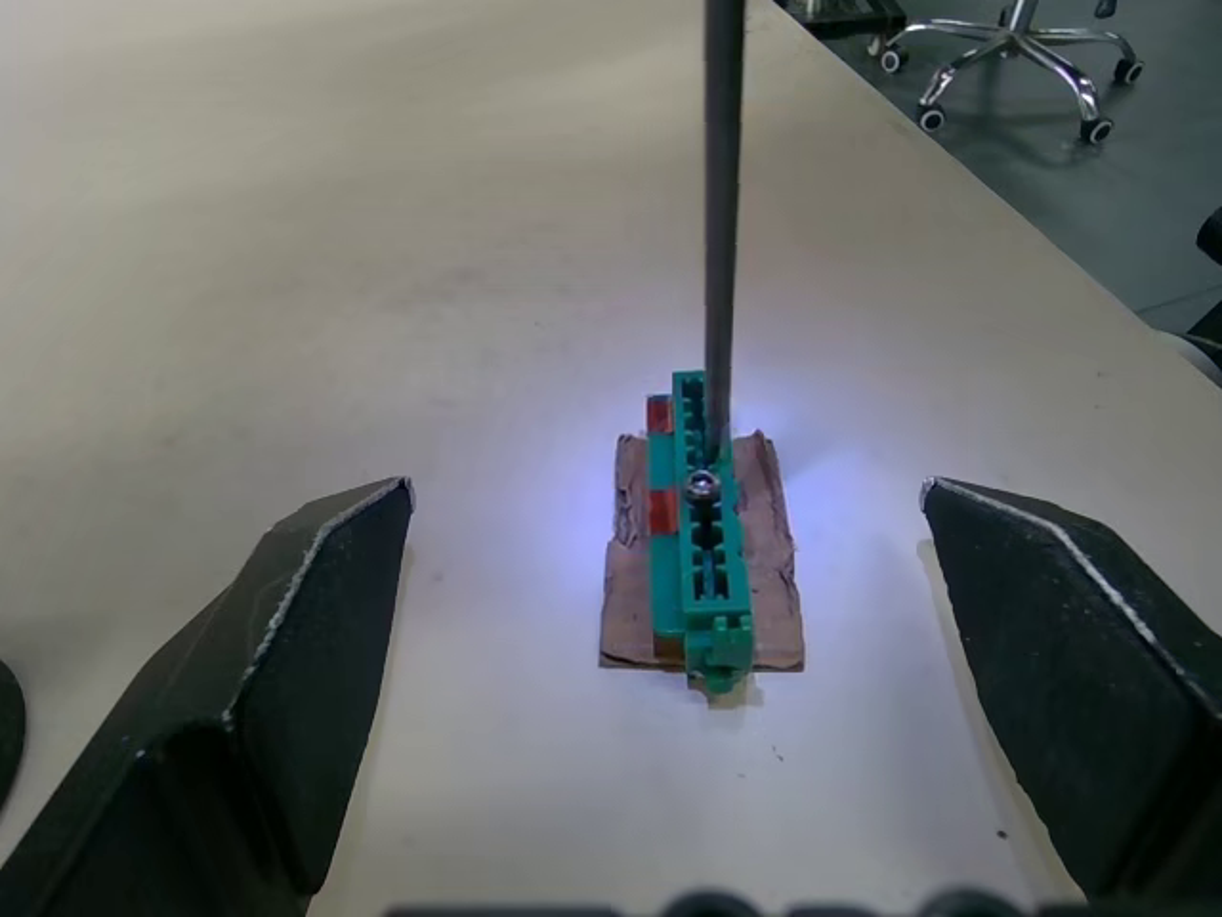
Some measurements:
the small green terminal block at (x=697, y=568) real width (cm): 1.3
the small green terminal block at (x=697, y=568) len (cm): 4.7
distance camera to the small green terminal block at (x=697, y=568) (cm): 9.7
